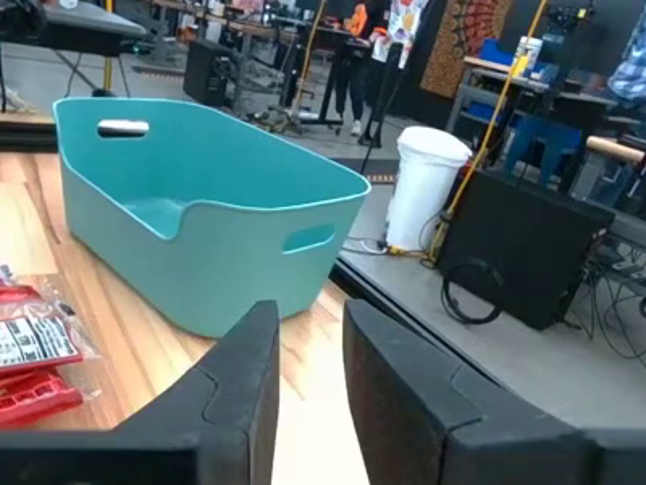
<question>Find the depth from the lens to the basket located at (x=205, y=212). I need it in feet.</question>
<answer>1.1</answer>
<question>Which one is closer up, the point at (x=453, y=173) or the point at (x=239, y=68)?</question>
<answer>point at (x=453, y=173)</answer>
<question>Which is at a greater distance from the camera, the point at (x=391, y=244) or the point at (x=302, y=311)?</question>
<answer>point at (x=391, y=244)</answer>
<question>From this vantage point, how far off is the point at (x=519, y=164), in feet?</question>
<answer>9.7</answer>
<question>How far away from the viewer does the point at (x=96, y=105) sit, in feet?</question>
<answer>1.6</answer>
